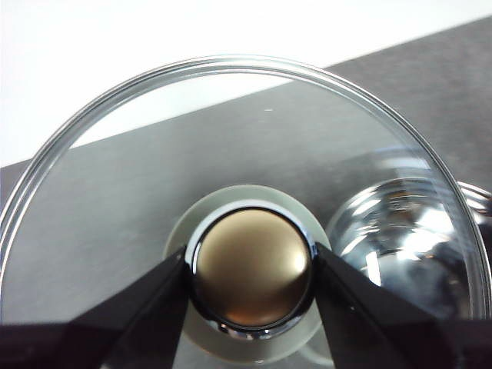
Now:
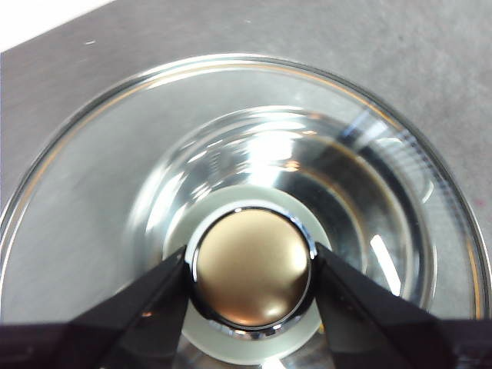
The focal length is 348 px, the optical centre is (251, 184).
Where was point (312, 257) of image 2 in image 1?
moved
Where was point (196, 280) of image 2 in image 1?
moved
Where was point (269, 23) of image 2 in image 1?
[410, 113]
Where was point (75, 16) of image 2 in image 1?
[256, 89]
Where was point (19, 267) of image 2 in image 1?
hidden
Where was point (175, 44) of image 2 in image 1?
[329, 119]
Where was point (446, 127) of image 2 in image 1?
out of view
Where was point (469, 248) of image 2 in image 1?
out of view
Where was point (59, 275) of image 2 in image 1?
hidden
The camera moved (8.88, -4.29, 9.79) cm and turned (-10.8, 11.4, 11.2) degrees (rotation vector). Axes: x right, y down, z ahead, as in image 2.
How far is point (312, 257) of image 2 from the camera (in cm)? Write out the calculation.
Same point in image 1: it moved, so can't triangulate
Depth ≈ 11.2 cm
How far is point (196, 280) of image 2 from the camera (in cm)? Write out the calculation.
Same point in image 1: it moved, so can't triangulate
Depth ≈ 10.8 cm
